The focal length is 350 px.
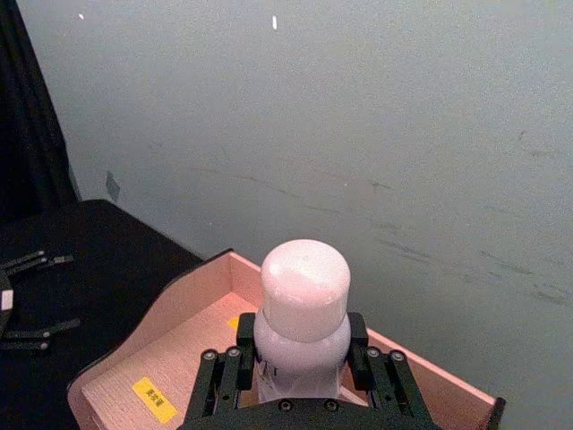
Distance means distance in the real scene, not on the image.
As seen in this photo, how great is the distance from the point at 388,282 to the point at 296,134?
189 millimetres

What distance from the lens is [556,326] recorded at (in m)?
0.285

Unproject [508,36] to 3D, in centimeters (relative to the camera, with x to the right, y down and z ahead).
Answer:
(15.2, -12.1, 23.7)

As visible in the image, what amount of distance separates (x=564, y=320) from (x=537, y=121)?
161 millimetres

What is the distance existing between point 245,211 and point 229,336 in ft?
0.631

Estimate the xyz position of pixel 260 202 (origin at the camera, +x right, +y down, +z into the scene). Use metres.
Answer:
(-0.032, -0.018, 0.471)

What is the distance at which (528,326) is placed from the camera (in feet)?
0.984

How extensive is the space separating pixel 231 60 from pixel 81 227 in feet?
1.632

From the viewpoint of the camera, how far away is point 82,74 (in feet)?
2.199

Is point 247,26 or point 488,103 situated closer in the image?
point 488,103

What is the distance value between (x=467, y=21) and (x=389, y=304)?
0.276 metres

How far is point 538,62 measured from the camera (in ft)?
0.760

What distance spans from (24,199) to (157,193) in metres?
0.442

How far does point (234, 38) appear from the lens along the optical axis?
39.4 cm

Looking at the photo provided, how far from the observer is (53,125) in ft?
2.719

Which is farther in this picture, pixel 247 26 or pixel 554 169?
pixel 247 26

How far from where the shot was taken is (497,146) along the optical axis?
26.5cm

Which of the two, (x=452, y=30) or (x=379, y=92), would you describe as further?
(x=379, y=92)

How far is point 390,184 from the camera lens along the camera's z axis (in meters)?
0.336

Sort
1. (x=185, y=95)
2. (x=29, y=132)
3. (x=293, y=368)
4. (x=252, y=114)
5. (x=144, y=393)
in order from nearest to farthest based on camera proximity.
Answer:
1. (x=293, y=368)
2. (x=144, y=393)
3. (x=252, y=114)
4. (x=185, y=95)
5. (x=29, y=132)

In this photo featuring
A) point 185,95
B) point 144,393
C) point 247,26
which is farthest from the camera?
point 185,95

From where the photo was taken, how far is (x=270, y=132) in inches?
16.15

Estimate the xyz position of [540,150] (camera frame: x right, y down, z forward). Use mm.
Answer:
(183, -46, 249)
